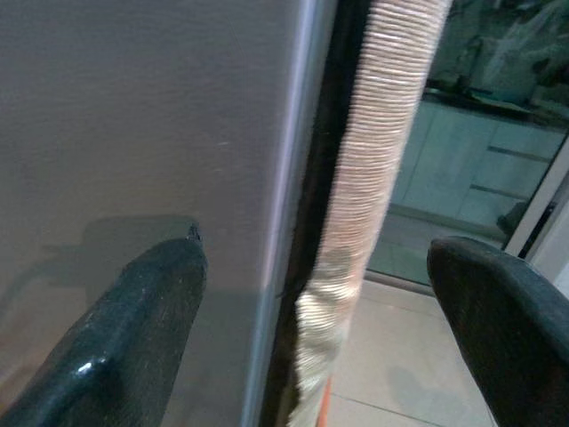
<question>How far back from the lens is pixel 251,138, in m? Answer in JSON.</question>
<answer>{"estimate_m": 0.121}</answer>
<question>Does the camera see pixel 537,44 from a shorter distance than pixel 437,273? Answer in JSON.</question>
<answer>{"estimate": false}</answer>
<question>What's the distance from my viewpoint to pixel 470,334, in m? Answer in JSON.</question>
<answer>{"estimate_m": 0.081}</answer>
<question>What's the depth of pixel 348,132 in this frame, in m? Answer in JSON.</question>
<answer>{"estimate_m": 0.112}</answer>
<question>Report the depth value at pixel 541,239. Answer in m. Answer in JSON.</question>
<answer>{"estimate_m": 1.147}</answer>
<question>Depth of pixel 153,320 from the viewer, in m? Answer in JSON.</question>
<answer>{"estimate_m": 0.067}</answer>
